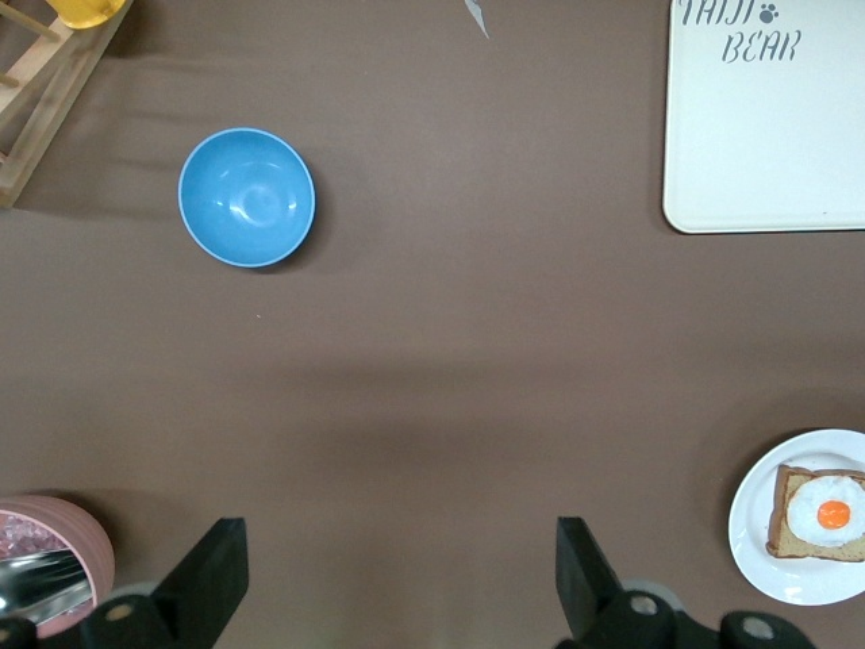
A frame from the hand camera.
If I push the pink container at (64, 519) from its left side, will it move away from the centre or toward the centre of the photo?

toward the centre

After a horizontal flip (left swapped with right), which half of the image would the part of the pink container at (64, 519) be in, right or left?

right

